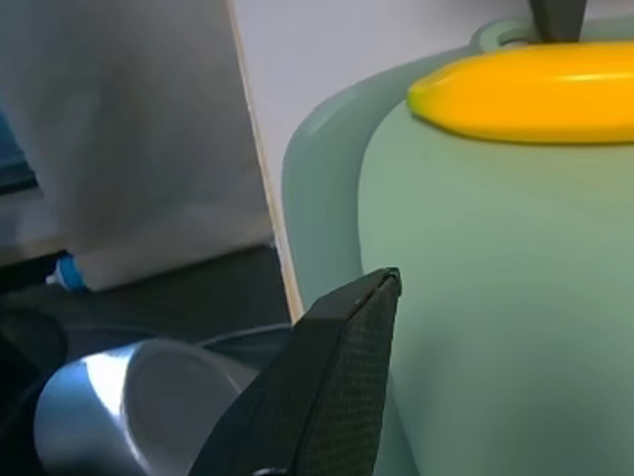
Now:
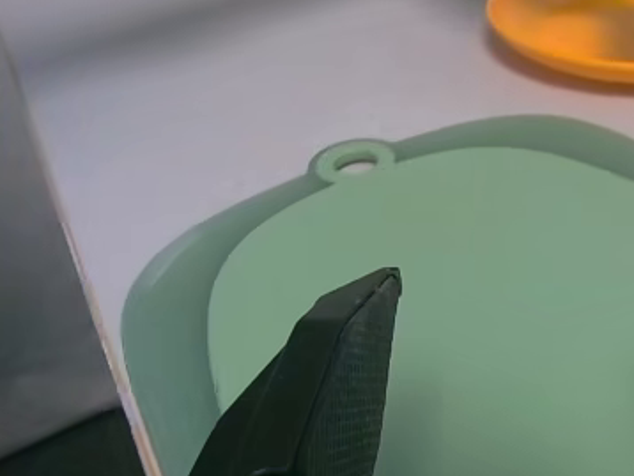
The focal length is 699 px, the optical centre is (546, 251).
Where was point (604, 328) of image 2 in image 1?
out of view
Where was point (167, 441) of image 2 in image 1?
[311, 286]
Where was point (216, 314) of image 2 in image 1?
[368, 171]
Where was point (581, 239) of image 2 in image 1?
out of view
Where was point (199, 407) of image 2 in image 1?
[342, 258]
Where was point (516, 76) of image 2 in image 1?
out of view
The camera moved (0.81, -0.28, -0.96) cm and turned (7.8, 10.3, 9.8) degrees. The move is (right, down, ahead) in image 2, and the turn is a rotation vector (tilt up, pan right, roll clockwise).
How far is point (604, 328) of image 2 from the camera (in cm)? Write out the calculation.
Same point in image 1: out of view, so can't triangulate
Depth: about 23.6 cm
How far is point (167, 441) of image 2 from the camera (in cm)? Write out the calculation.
Same point in image 1: (311, 286)
Lens distortion: small
Without the rotation = (311, 286) rotated by (-7.8, -10.3, -9.8) degrees = (173, 445)
Parallax in x = 173 - 167 = 6 px, too small to triangulate
Depth: about 20.4 cm
